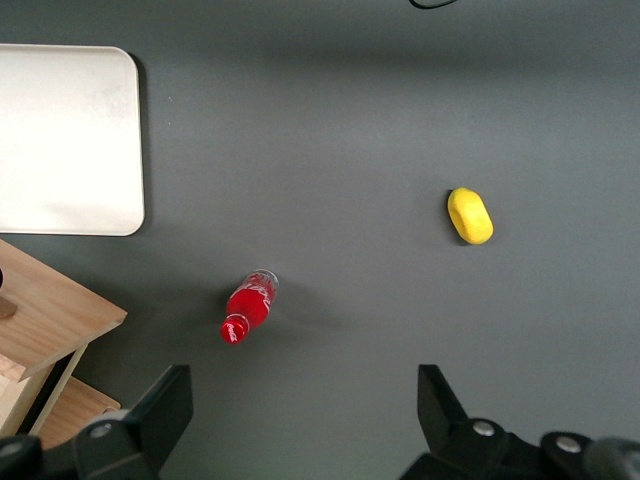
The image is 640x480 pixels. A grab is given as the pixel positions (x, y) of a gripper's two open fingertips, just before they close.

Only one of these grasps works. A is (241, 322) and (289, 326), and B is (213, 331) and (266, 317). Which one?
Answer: B

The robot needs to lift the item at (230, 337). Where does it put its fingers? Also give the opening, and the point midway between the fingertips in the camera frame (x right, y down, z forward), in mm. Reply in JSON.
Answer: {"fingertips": [[220, 311], [257, 332]], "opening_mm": 49, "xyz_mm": [-98, 94, 441]}

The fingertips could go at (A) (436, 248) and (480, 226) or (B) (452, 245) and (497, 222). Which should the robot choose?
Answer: B

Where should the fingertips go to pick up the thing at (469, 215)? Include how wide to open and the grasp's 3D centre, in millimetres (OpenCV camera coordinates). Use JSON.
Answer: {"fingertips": [[444, 226], [489, 206]], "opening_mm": 71, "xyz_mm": [209, -36, 563]}

